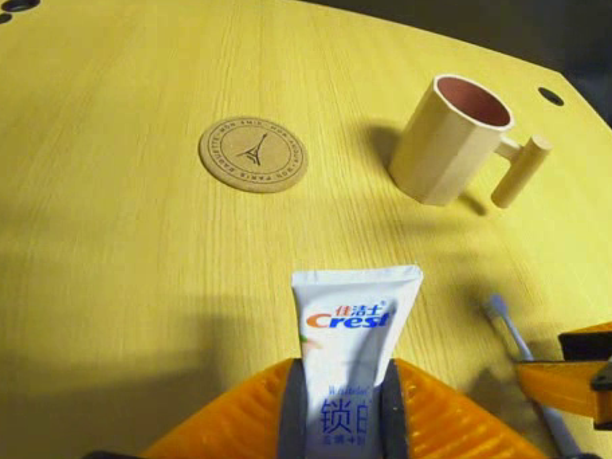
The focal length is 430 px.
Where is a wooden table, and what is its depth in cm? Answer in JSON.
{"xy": [28, 220], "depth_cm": 22.9}
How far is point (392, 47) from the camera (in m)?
0.615
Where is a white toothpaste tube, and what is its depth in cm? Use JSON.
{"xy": [344, 383], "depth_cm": 12.1}
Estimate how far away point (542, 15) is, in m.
0.671
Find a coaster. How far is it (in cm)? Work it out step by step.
Position in the image: (254, 155)
Edges: (199, 155), (308, 155)
Size in the image = 308 - 199 = 109 px
Physical size ≈ 9.3 cm
Depth = focal length · physical size / size in the image = 430 · 9.3 / 109 = 36.7 cm
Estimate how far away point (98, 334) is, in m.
0.201
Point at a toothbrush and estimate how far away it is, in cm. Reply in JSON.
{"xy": [499, 312], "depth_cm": 31.4}
